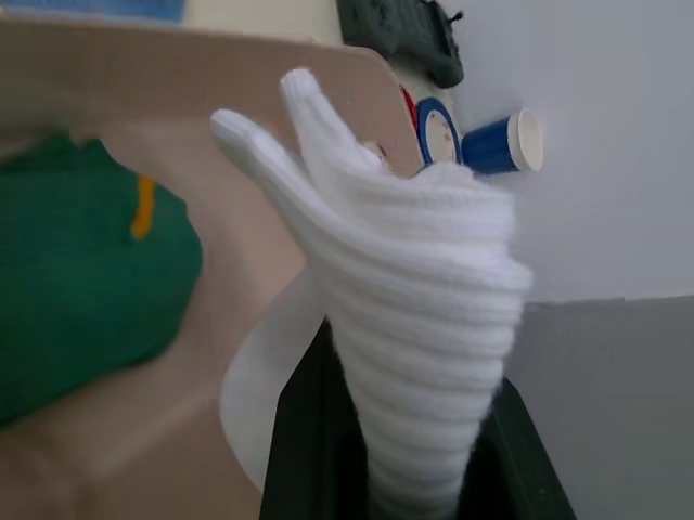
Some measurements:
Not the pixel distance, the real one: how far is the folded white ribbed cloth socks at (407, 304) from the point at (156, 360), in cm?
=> about 17.6 cm
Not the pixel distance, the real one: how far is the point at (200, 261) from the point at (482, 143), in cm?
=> about 49.3 cm
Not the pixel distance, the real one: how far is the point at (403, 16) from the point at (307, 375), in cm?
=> about 48.5 cm
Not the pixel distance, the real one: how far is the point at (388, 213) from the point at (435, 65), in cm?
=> about 52.2 cm
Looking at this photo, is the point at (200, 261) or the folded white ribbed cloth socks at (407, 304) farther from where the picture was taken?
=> the point at (200, 261)
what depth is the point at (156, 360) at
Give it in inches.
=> about 7.7 in
